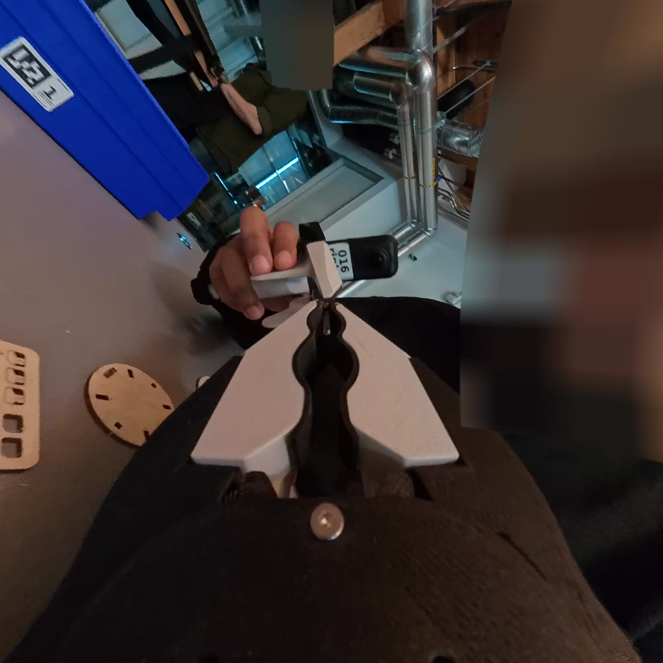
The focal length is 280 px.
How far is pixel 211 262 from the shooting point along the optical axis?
0.260 metres

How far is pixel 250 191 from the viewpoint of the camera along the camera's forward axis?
16.049ft

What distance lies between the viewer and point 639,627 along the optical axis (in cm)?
17.0

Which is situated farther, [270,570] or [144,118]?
[144,118]

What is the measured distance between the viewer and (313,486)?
268 millimetres

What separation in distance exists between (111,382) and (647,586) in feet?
1.153

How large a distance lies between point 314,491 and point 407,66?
114.92 inches

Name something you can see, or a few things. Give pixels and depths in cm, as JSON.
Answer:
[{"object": "grey table", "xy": [71, 269], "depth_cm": 17.8}, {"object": "slotted wooden disc", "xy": [129, 405], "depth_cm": 14.8}, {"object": "person", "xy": [251, 107], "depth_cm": 153.9}, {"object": "perforated wooden strip", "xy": [14, 405], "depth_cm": 10.1}]

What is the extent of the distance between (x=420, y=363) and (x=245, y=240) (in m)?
0.166

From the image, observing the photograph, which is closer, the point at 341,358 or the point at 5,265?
the point at 341,358

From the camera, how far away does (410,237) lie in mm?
3399

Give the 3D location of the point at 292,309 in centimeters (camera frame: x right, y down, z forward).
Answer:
(-3.1, -1.8, 22.3)

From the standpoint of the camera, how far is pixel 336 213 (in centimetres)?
325.8

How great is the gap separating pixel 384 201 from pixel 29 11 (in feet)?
11.321

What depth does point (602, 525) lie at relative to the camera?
0.208m

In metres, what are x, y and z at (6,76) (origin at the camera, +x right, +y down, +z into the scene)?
(-0.278, -0.218, 0.238)

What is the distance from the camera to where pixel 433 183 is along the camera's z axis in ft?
9.130

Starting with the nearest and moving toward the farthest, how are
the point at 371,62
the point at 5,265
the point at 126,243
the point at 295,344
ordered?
the point at 295,344 → the point at 5,265 → the point at 126,243 → the point at 371,62
